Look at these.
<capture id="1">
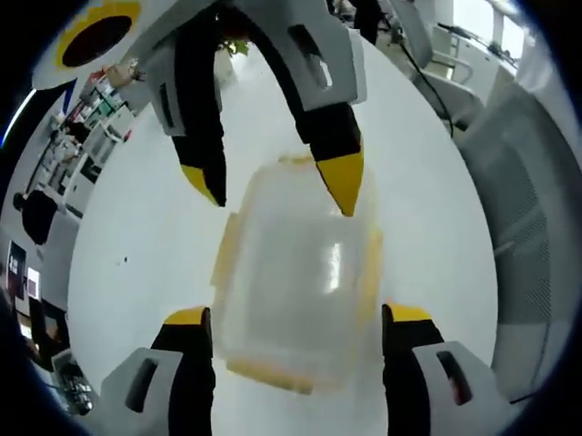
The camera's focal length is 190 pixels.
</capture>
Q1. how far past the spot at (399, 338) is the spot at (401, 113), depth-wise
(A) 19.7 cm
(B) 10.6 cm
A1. A

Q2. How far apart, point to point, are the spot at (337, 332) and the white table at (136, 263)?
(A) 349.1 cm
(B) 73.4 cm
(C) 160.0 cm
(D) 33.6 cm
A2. D

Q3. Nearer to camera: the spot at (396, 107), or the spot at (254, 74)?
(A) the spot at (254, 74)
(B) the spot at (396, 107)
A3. B

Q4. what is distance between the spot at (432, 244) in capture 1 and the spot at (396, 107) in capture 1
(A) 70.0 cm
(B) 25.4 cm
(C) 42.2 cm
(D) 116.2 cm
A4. B

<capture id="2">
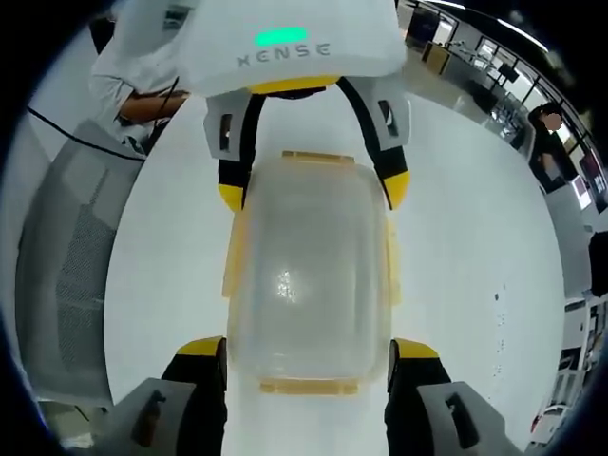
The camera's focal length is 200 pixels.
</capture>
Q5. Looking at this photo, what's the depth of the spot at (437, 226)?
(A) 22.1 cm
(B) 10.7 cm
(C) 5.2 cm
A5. A

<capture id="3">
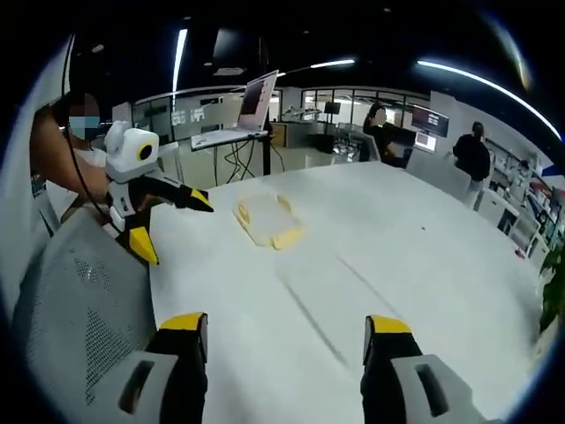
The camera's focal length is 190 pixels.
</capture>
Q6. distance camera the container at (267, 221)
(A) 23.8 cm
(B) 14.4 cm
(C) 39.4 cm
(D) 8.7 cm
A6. C

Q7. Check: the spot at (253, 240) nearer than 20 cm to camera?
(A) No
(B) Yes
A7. A

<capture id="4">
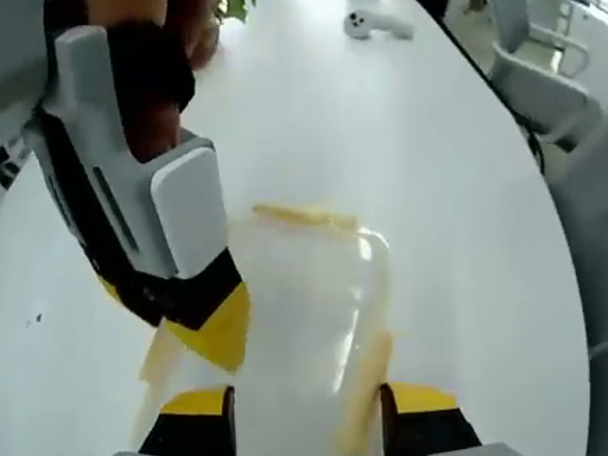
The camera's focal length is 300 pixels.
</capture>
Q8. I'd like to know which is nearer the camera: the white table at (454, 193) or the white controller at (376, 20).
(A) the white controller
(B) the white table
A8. B

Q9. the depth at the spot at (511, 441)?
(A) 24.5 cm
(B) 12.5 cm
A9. B

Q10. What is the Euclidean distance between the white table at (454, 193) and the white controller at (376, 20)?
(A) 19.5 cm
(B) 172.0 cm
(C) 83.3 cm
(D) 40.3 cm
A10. D

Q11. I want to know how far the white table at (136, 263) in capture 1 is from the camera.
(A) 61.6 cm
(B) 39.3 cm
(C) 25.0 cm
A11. C

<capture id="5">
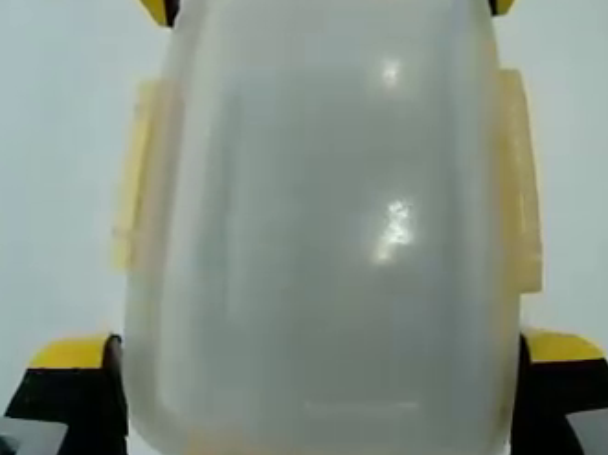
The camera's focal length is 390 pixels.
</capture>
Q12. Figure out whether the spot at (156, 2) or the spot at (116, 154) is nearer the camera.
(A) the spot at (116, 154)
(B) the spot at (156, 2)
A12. B

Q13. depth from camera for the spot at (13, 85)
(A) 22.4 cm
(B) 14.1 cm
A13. A

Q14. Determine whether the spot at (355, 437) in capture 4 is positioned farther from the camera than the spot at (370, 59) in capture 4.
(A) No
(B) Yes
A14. A

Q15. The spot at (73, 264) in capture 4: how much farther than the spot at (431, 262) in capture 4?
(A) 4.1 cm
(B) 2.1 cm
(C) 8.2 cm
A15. C

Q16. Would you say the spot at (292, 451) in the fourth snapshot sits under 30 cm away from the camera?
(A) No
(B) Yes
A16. B

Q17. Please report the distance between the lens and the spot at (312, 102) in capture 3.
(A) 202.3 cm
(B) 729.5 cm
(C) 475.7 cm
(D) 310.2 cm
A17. C

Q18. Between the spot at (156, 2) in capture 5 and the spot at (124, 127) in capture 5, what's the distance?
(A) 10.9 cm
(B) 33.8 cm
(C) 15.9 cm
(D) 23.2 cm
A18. A

